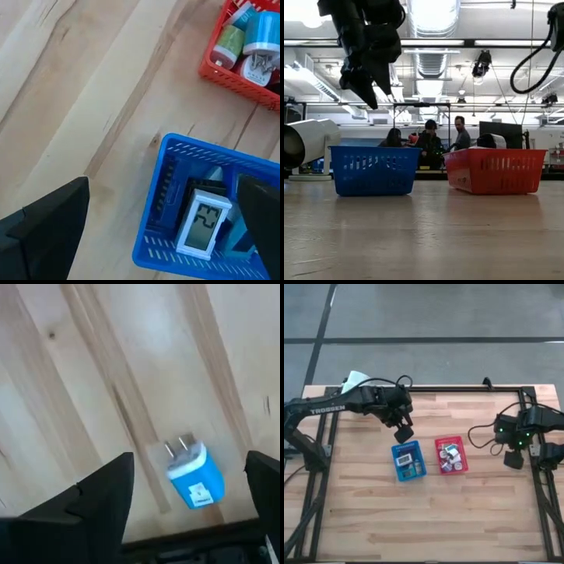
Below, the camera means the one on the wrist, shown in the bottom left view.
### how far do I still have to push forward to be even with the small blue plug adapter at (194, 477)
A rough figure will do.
6 centimetres

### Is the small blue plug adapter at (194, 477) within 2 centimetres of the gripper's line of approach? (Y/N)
N

